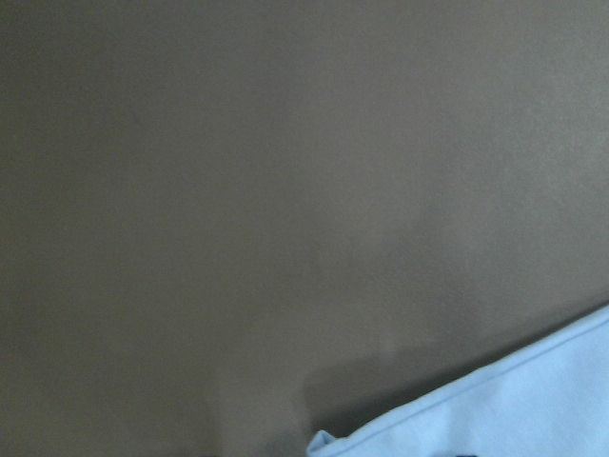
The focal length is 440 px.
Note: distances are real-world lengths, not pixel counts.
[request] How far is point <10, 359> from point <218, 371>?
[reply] Straight-line distance, point <10, 359> to point <218, 371>: 7.0 cm.
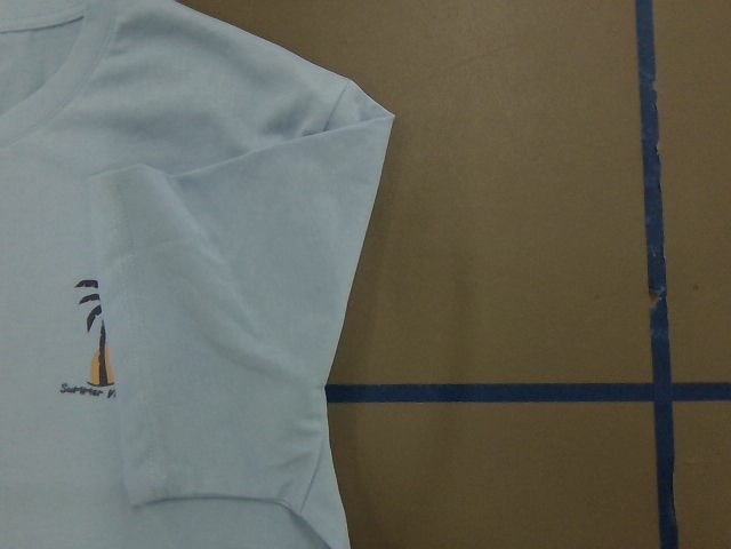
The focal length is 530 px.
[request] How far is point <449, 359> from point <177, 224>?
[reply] Straight-line distance, point <449, 359> to point <177, 224>: 16.7 cm.
